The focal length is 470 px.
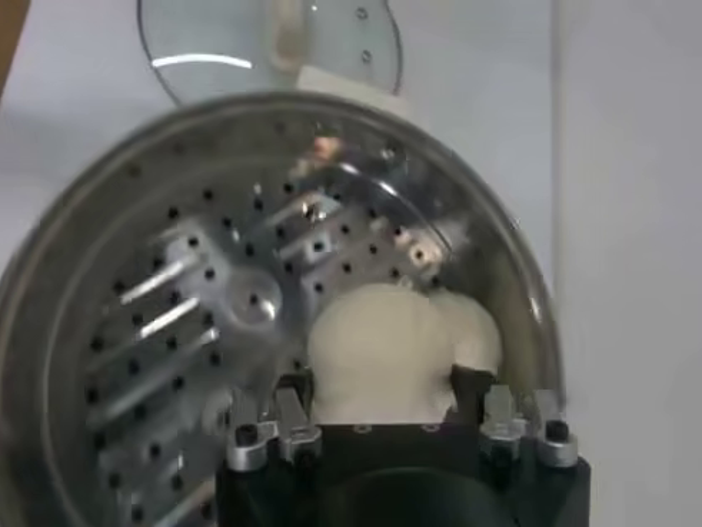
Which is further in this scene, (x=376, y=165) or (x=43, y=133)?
(x=43, y=133)

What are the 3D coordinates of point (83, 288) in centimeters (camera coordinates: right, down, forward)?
(-15.2, 1.4, 27.0)

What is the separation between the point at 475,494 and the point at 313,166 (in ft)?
0.824

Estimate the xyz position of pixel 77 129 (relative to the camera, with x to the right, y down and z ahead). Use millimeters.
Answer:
(-253, -124, 443)

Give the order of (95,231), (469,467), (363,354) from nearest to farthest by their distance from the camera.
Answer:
(469,467) < (363,354) < (95,231)

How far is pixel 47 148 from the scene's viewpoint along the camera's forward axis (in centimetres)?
43.1

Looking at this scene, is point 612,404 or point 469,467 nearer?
point 469,467

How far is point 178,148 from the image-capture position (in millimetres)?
282

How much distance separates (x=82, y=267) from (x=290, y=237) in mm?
126

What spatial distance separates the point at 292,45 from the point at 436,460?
1.554 feet

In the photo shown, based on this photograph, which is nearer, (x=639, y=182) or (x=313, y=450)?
(x=313, y=450)

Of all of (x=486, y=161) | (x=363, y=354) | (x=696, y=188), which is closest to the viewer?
(x=363, y=354)

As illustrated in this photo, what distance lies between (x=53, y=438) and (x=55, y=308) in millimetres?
68

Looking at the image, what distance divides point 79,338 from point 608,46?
0.625 m

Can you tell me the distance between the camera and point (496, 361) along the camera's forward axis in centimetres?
30.7

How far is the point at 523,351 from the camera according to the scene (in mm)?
303

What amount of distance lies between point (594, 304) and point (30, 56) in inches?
24.26

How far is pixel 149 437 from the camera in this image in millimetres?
271

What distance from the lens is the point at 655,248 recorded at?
1.469 ft

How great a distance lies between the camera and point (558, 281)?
1.813ft

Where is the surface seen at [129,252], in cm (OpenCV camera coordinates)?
(-13.4, -0.6, 28.8)

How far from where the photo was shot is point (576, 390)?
1.664 feet

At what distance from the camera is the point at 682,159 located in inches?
17.25
